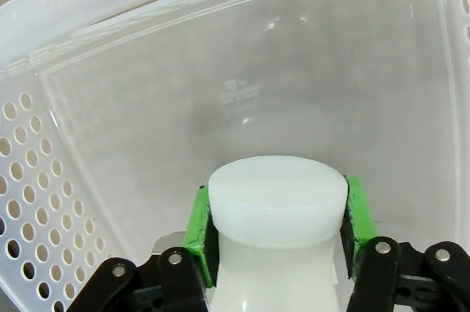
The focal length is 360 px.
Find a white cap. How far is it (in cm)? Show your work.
Pixel: (271, 202)
Edges: (210, 202), (345, 202)
Size in pixels = 345 - 210 = 135 px
Real size ≈ 5.1 cm
Depth = focal length · real size / size in pixels = 360 · 5.1 / 135 = 13.6 cm
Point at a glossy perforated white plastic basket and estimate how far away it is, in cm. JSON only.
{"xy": [398, 38], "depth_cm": 14.2}
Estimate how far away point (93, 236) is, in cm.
16.5
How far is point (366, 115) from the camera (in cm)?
15.6
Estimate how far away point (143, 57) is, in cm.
14.7
